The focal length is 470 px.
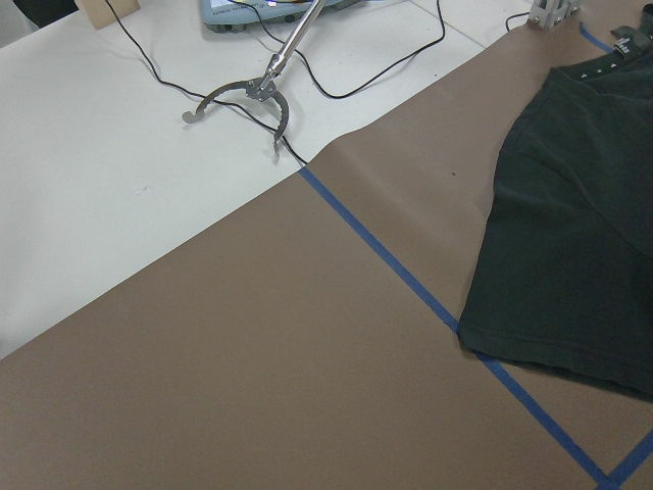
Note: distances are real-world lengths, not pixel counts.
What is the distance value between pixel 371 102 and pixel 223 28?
0.325 metres

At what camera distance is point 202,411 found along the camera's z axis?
0.407 meters

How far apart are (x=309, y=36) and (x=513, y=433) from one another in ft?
2.267

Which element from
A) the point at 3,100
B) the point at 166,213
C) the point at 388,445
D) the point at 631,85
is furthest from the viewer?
the point at 3,100

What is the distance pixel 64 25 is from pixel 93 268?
0.569 meters

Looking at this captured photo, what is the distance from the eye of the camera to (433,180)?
1.664 ft

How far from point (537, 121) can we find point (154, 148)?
1.716 ft

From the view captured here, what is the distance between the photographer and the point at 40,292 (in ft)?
1.963

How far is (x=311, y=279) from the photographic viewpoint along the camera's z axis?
0.461 metres

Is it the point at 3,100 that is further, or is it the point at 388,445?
the point at 3,100

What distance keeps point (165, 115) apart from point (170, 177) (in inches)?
5.04

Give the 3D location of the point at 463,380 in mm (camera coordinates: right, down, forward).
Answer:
(115, 112, 401)

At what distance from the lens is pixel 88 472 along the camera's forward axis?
391 mm

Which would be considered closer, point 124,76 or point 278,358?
point 278,358

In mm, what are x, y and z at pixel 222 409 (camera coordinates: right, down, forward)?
(-89, 139, 407)

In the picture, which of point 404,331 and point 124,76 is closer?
point 404,331

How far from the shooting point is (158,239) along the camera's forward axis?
2.043 feet

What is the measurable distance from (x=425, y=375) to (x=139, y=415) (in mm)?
250

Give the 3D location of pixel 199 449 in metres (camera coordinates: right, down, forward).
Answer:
(-0.106, 0.167, 0.392)

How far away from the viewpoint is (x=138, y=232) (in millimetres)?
632

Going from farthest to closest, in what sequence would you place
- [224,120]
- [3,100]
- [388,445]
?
[3,100] → [224,120] → [388,445]

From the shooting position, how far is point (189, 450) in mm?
393

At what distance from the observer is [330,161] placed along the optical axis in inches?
20.78
